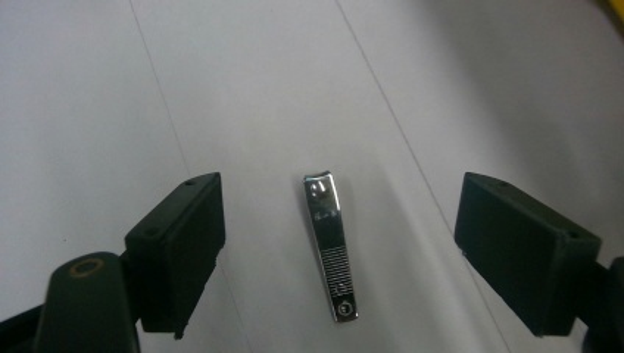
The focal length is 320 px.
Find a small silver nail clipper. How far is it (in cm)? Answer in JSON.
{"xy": [331, 243], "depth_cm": 12.2}
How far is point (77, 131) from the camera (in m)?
0.139
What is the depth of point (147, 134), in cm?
13.9
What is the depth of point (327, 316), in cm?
12.6
